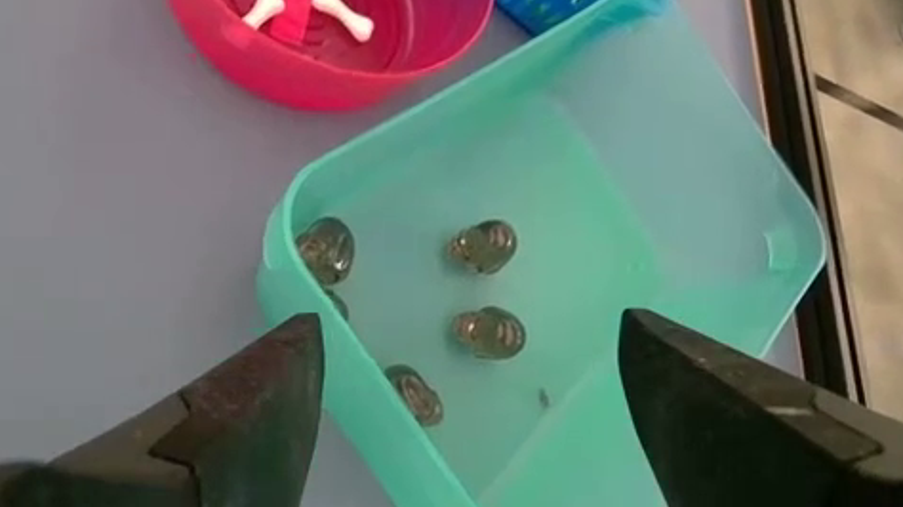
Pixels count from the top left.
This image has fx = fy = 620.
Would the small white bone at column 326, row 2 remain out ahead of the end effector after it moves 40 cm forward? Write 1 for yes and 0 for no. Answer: 0
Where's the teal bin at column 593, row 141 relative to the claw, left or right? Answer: Right.
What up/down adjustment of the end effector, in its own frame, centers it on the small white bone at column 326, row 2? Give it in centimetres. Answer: Up 5.9 cm.
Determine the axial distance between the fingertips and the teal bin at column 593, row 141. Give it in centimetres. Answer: 18.5 cm.
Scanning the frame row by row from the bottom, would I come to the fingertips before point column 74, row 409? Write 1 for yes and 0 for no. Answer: 0.
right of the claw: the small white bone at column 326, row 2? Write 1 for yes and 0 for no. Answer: 0
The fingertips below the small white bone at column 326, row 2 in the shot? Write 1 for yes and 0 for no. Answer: 1.
